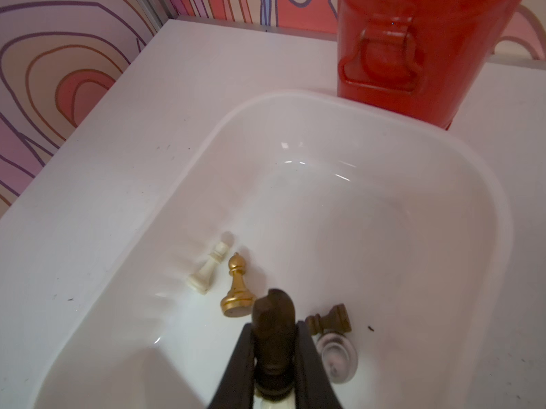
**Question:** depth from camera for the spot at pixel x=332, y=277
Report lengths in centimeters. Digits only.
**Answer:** 16.4

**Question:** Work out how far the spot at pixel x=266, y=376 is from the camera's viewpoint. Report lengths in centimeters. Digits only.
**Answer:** 8.4

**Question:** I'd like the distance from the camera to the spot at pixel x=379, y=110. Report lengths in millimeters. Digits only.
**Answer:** 134

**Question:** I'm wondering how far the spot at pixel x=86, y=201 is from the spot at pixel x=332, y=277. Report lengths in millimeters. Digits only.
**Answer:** 282

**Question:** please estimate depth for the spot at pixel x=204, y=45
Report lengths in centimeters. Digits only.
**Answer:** 32.6

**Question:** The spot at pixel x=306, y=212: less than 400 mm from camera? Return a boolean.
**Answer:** true

